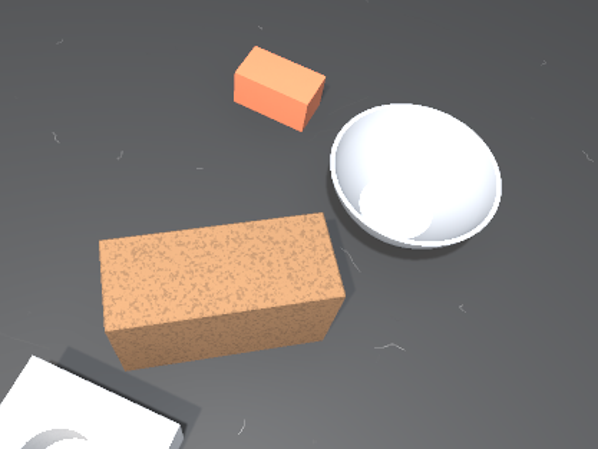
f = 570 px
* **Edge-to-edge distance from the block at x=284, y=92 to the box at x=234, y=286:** 4.1 inches
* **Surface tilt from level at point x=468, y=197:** 59°
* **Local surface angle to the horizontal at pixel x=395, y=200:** 0°
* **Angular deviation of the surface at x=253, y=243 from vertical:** 90°
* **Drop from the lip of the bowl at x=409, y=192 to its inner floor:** 1.6 inches
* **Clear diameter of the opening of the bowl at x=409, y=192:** 3.7 inches
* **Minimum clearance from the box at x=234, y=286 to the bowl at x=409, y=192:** 0.9 inches
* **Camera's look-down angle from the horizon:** 59°
